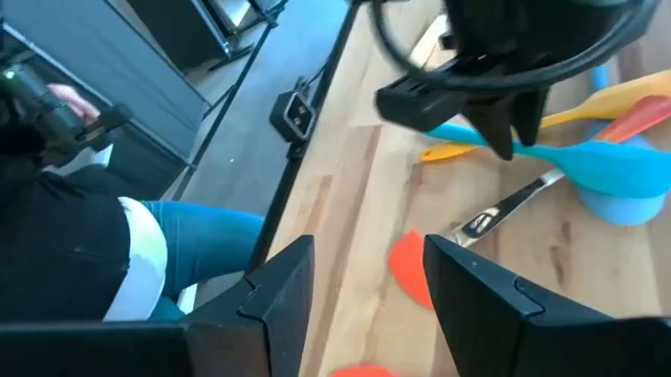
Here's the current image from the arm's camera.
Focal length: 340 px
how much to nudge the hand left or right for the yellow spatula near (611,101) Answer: 20.6 centimeters to the right
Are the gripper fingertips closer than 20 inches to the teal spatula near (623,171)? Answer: Yes
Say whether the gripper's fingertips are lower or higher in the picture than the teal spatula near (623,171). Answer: Lower
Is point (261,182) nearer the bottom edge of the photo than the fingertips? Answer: No
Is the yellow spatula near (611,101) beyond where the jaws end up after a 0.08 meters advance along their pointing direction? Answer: Yes
